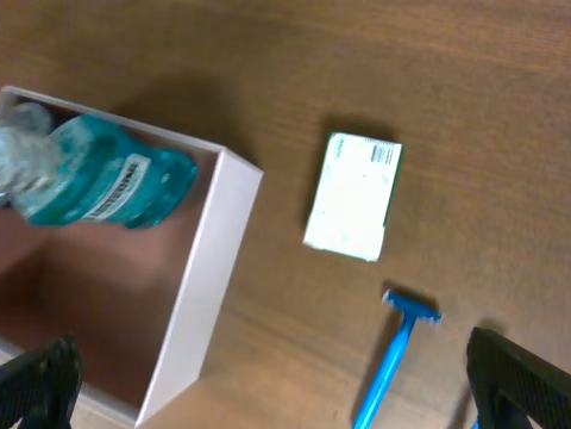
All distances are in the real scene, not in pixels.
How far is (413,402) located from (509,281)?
0.377ft

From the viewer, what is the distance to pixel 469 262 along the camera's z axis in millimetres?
296

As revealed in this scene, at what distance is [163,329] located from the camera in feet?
1.118

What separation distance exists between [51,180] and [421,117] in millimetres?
264

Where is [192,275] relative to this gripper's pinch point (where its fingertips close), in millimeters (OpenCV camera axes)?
(-55, 5, 152)

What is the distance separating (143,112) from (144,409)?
25.5 cm

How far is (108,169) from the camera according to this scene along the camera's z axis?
23.1 centimetres

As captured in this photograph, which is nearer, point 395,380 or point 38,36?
point 395,380

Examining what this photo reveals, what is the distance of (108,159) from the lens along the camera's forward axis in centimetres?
22.7

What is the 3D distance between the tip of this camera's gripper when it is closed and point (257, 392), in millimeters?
255

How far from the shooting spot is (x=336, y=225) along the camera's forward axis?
28.9cm

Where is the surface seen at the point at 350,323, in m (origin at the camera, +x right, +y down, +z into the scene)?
(0.051, 0.087, 0.310)

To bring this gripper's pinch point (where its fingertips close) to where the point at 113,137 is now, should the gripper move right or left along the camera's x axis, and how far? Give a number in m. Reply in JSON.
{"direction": "left", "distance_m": 0.099}

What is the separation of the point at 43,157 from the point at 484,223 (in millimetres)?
296

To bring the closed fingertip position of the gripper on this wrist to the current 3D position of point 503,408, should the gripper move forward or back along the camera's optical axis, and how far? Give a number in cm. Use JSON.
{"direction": "back", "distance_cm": 2.0}

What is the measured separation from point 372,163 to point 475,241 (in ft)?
0.318

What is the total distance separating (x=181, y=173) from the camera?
318mm

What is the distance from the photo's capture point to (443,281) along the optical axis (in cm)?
29.8

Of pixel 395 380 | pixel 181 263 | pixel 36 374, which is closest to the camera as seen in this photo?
pixel 36 374

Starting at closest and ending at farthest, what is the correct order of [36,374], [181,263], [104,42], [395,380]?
[36,374], [395,380], [181,263], [104,42]

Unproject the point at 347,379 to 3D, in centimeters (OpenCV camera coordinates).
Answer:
(4.9, 13.0, 30.8)

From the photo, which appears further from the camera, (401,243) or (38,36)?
(38,36)

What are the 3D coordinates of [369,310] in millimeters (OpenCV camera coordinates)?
(66, 75, 308)

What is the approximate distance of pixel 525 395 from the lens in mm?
74

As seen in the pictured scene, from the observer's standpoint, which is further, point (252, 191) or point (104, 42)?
point (104, 42)

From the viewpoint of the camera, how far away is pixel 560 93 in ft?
0.951

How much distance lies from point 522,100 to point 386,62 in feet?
0.344
